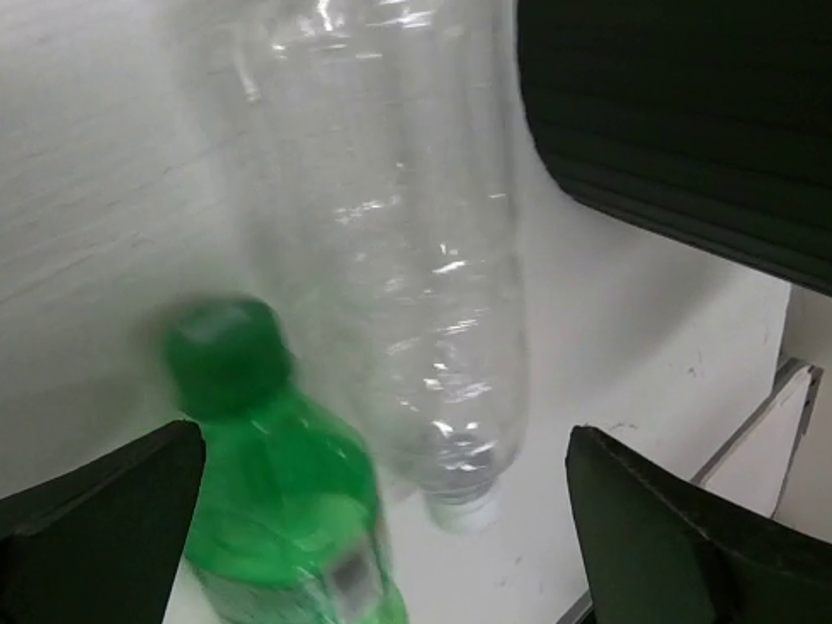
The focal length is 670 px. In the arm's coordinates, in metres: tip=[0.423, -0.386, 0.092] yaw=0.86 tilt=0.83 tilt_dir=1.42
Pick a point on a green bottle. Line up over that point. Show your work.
Green bottle: at (286, 551)
Where the gripper would land: (268, 367)
Offset right in the picture ≈ -0.012 m, ignoring height (the point only appears right of the landing spot because of the viewpoint)
Offset up in the picture ≈ -0.044 m
Picture right, in the arm's axes = (cos(yaw), sin(yaw)) = (cos(0.86), sin(0.86)) = (0.652, 0.758)
Picture up, in the arm's axes = (-sin(yaw), cos(yaw)) = (-0.758, 0.652)
Move = offset right × picture right + offset up × picture up = -0.012 × (0.652, 0.758) + (-0.044) × (-0.758, 0.652) = (0.026, -0.038) m
Goal = tip + move = (0.423, -0.386) + (0.026, -0.038) = (0.449, -0.424) m
Length of the move = √(0.026² + (-0.038)²) = 0.046 m
Lined up already (within 0.02 m)? 0.046 ≥ 0.02, so no
